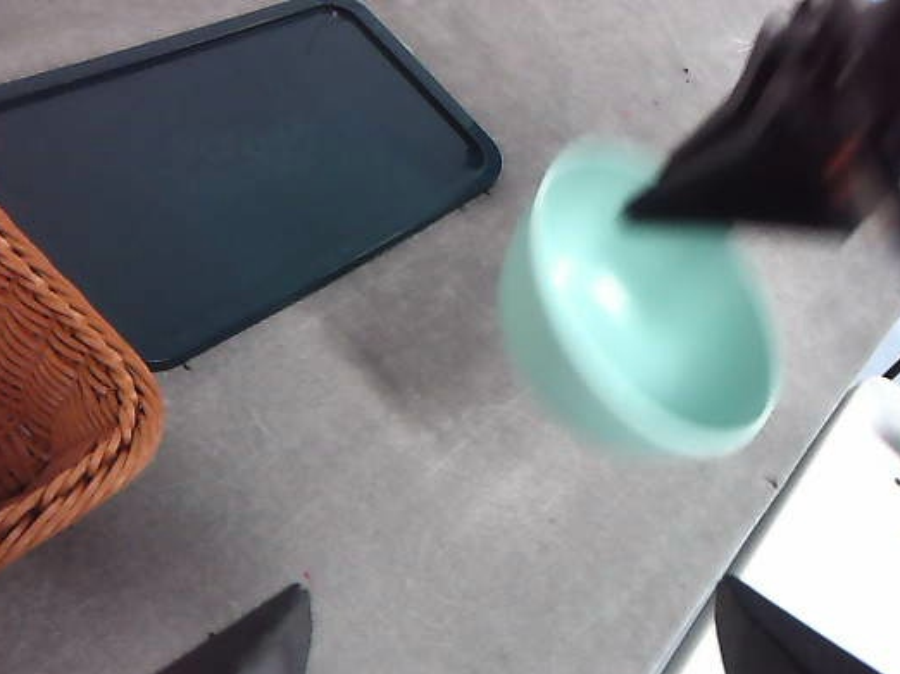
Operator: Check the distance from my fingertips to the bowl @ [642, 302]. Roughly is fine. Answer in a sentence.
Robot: I'd put it at 26 cm.
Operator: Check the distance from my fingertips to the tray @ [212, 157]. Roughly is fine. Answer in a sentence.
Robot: I'd put it at 36 cm.
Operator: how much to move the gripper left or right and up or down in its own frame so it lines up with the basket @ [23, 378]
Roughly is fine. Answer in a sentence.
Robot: Go 19 cm left and 2 cm down.
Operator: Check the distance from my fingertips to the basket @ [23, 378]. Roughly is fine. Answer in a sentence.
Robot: I'd put it at 26 cm.
